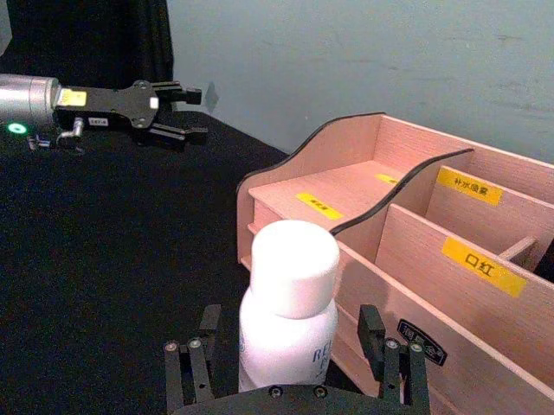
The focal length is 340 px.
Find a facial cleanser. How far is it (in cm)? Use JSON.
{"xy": [287, 321], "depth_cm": 13.5}
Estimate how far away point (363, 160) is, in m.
0.398
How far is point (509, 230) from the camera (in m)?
0.250
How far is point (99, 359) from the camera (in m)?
0.249
